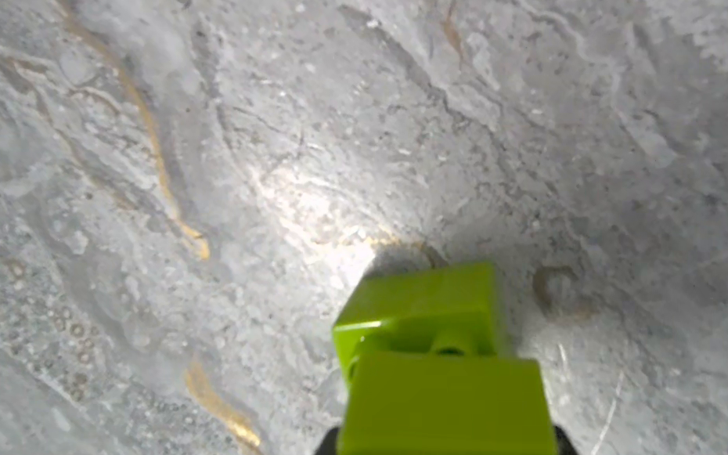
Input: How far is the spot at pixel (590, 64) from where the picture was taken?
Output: 91 mm
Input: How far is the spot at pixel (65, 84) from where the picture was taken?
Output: 125 mm
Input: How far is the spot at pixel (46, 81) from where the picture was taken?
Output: 127 mm
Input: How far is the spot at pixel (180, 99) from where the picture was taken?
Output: 118 mm
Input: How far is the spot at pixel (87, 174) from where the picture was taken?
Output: 132 mm
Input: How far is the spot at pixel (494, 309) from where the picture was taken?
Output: 102 mm
